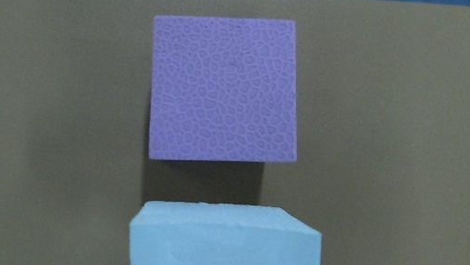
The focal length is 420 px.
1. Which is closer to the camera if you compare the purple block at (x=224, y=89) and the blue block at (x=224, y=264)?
the blue block
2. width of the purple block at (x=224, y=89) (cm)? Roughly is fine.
6 cm
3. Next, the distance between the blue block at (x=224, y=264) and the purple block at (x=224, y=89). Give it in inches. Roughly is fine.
3 in
